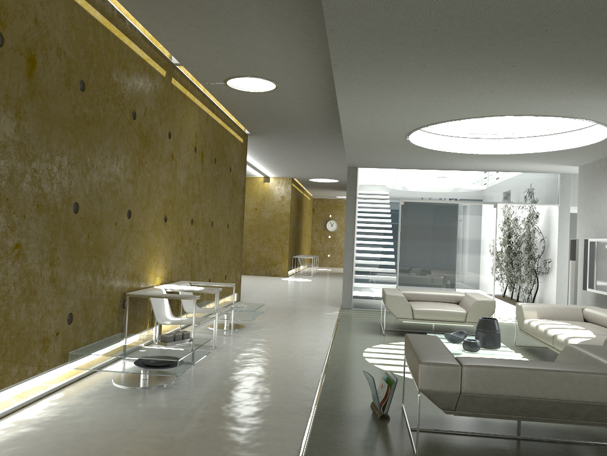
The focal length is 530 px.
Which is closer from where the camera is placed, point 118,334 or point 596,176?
point 118,334

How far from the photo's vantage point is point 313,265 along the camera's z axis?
61.3 feet

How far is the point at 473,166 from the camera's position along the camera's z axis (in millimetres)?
9354

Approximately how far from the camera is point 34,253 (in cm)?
377

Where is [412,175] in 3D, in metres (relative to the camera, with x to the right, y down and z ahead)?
(2.07, -0.99, 9.95)

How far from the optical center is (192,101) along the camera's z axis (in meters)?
7.07

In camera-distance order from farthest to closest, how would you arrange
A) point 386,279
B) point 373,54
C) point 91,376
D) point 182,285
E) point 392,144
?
point 386,279
point 392,144
point 182,285
point 91,376
point 373,54

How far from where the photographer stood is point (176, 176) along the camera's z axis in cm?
658

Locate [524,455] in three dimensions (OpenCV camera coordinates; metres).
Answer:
(1.37, 1.41, 3.26)

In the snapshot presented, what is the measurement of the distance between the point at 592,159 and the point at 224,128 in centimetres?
584

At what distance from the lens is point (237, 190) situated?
390 inches

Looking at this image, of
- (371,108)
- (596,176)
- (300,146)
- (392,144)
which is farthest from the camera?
(300,146)

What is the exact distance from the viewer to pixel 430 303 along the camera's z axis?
767cm

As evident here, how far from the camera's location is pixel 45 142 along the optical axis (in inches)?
151

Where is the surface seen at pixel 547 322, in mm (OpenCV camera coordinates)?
(2854, 1106, 6151)

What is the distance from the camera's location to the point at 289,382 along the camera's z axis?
467cm

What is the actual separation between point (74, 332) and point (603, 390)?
12.6 ft

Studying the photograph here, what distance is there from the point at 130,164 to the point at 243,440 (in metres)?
3.10

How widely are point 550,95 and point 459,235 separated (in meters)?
5.14

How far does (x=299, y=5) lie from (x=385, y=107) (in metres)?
1.50

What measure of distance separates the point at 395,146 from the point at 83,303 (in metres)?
4.95

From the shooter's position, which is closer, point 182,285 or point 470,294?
point 182,285
